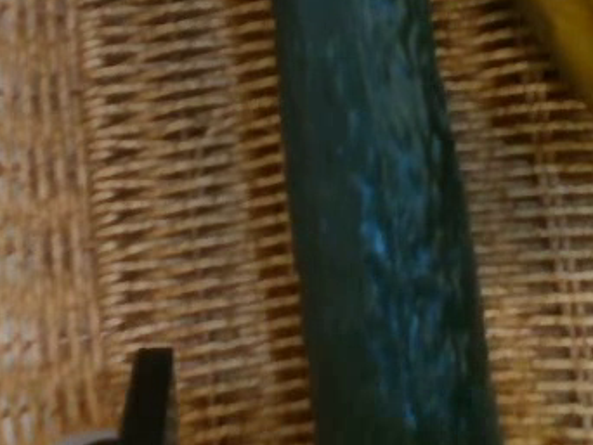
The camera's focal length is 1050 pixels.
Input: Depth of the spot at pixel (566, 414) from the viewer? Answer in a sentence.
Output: The distance between the lens and the spot at pixel (566, 414) is 251 mm.
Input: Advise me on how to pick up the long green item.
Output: Grip it gently across its narrow width near the middle so it stays balanced and doesn't bruise.
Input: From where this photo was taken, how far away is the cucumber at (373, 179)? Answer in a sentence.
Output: The photo places the cucumber at (373, 179) at a depth of 213 mm.
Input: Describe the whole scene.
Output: A long, dark green vegetable that looks like a cucumber or zucchini lies on a tan woven wicker surface. Part of something yellow shows at the top right corner, and a dark object pokes in at the bottom left. The picture is a little blurry, with shiny highlights on the green skin.
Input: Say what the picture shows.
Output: The picture shows a blurry close-up of a long dark green vegetable, like a cucumber or zucchini, on a woven wicker surface.
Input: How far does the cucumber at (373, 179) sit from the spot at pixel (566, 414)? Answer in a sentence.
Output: Measured point to point, the spot at pixel (566, 414) and the cucumber at (373, 179) are 80 mm apart.
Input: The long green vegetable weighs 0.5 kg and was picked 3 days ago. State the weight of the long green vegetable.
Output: 0.5 kg
